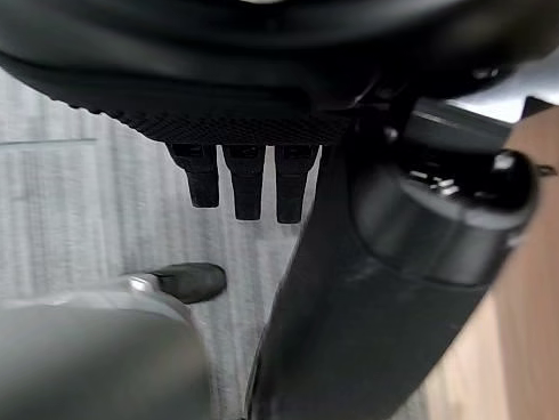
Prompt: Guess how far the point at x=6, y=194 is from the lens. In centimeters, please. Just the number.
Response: 53.0

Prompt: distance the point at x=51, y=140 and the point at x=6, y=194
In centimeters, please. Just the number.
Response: 10.5

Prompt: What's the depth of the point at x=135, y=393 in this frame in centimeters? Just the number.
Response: 12.7

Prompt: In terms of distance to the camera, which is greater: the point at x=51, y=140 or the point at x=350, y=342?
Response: point at x=51, y=140

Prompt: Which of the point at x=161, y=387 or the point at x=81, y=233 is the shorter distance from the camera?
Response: point at x=161, y=387

